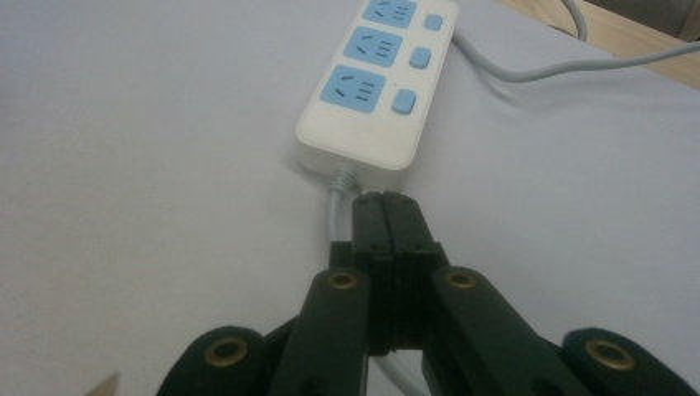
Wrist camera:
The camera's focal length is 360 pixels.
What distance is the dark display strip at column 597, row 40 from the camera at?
I don't see a dark display strip.
